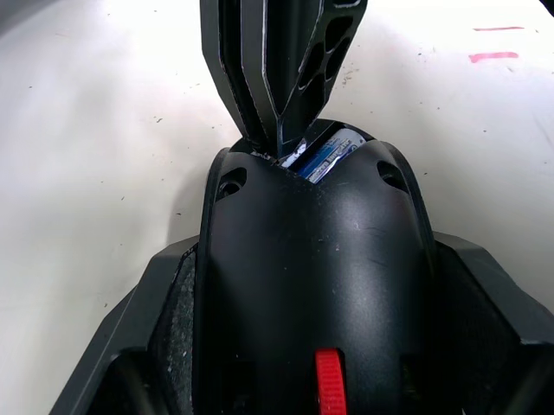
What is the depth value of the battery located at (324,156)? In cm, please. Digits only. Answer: 10
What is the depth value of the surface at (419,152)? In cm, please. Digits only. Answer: 13
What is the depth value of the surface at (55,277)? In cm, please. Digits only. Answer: 11
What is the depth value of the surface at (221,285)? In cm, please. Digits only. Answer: 7
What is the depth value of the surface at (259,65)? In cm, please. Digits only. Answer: 7
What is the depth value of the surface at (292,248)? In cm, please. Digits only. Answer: 8
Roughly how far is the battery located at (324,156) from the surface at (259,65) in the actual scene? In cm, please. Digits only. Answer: 4
